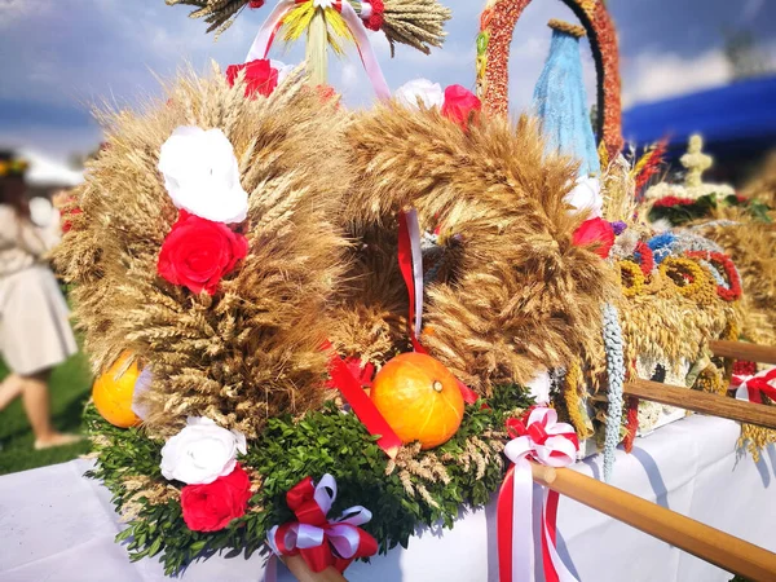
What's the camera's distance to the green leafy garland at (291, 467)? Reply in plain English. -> The green leafy garland at (291, 467) sits about 38.2 inches away.
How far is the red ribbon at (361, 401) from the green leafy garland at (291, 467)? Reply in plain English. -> Around 6.6 inches.
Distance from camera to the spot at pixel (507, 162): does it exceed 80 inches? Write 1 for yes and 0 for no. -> 0
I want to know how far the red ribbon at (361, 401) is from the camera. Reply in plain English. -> About 41.8 inches from the camera.
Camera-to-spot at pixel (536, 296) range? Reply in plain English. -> Approximately 43.1 inches.
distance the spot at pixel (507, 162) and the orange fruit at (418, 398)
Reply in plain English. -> Estimated: 17.2 inches.
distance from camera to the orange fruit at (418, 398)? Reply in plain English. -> About 41.3 inches.
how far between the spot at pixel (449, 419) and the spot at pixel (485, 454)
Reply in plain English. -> 4.5 inches
